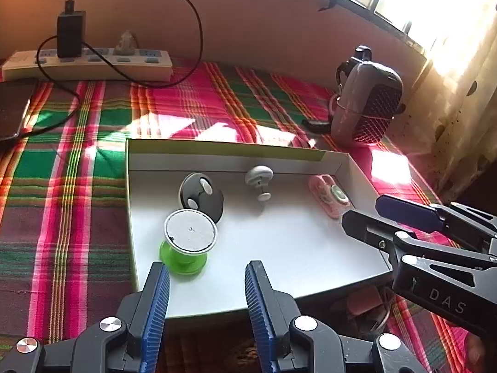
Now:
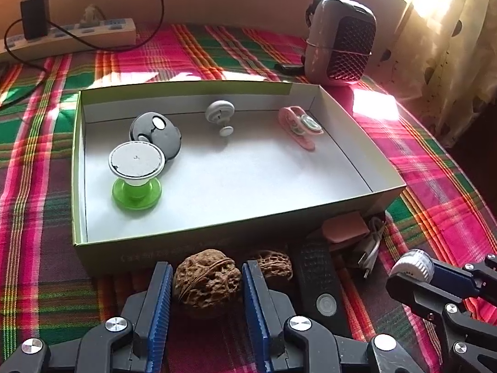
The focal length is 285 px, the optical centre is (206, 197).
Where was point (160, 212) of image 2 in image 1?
[204, 279]
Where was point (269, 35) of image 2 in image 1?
[295, 83]
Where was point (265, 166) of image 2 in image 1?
[297, 235]
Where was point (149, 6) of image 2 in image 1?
[187, 42]
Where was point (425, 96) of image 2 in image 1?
[433, 152]
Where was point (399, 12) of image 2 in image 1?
[418, 68]
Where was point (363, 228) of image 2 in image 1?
[377, 300]
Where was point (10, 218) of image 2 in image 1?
[50, 266]
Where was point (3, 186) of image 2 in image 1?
[40, 228]
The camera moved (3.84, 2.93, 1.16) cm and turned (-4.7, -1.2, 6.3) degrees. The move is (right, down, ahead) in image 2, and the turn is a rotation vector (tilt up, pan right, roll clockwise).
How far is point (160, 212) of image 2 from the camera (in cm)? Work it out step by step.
Same point in image 1: (204, 279)
Lens distortion: small
Corrected for the turn = (204, 279) rotated by (4.7, 1.2, -6.3) degrees = (218, 254)
Shift in x = 218 - 160 = 58 px
Pixels from centre = 218 - 206 = 12 px
Depth = (focal length * move right - pixels from centre * move ahead) / shift = (285 * 3.84 - 12 * 1.16) / 58 = (1094.4 - 13.92) / 58 = 1080.48 / 58 = 18.6 cm
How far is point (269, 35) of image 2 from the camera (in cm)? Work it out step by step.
Same point in image 1: (295, 83)
Lens distortion: too large to triangulate
Depth by eye ≈ 49.5 cm
